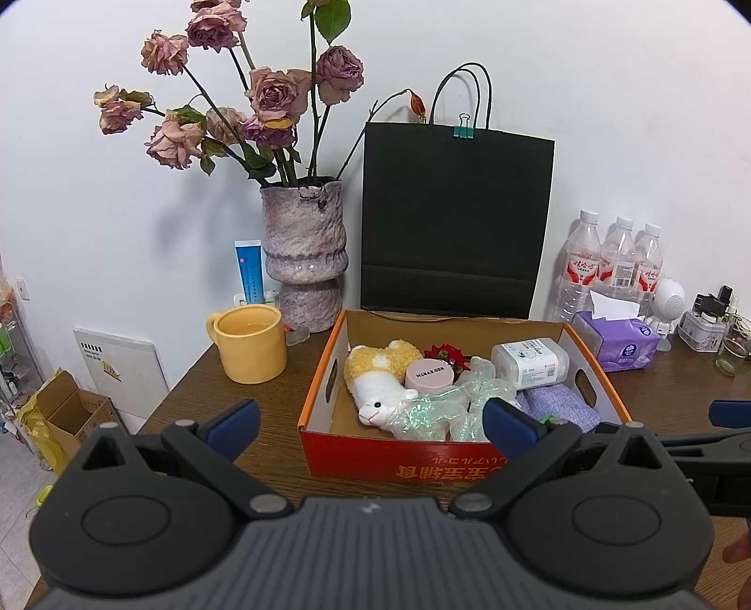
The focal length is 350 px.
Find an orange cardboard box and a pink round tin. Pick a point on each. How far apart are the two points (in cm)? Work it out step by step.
Orange cardboard box: at (324, 380), depth ≈ 36.7 cm
Pink round tin: at (430, 374), depth ≈ 39.0 cm
Offset in the image plane ≈ 11.6 cm
Depth offset = 39.0 - 36.7 = 2.3 cm
Straight-line distance = √(offset in the image plane² + depth offset²) = √(11.6² + 2.3²) = 11.8 cm
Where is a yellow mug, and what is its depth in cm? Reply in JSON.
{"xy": [250, 345], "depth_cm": 42.3}
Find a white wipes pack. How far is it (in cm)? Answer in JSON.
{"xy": [530, 363], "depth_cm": 37.0}
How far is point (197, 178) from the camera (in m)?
0.586
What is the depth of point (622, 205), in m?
0.487
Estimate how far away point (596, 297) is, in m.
0.488
